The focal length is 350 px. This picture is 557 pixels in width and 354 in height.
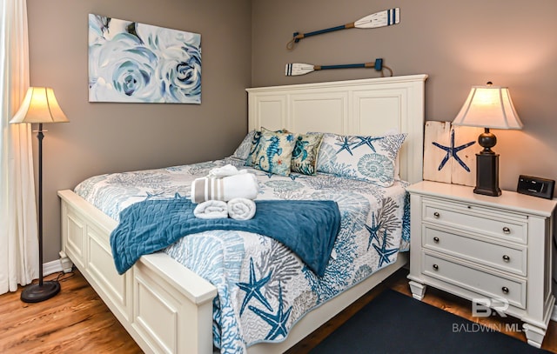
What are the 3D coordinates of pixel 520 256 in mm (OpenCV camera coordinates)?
(1287, 422, 1882)

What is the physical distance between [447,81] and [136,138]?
98.2 inches

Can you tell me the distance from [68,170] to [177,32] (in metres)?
1.50

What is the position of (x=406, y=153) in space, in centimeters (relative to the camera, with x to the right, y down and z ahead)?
(96, -18, 267)

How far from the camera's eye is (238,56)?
3.76 metres

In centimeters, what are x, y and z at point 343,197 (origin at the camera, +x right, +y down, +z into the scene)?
(38, 12, 208)

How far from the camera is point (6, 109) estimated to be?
2.33 m

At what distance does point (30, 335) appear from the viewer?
1.91m

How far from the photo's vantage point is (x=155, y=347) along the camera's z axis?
1.50 m

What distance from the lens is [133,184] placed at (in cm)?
235

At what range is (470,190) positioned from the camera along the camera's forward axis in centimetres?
227

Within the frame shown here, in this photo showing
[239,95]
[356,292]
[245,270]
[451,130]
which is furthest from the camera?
[239,95]

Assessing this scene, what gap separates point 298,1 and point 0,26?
2.39m

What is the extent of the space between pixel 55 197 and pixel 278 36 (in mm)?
2500

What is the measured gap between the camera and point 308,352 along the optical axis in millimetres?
1781

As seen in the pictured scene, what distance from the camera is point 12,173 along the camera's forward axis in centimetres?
238

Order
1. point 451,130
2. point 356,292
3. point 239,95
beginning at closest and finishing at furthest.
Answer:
point 356,292 < point 451,130 < point 239,95

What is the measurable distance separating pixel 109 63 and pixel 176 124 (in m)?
0.75

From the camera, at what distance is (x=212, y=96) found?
11.6 ft

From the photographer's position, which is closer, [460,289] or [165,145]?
[460,289]

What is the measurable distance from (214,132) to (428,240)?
226 centimetres

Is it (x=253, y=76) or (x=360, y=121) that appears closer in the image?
(x=360, y=121)

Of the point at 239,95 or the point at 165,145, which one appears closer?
the point at 165,145
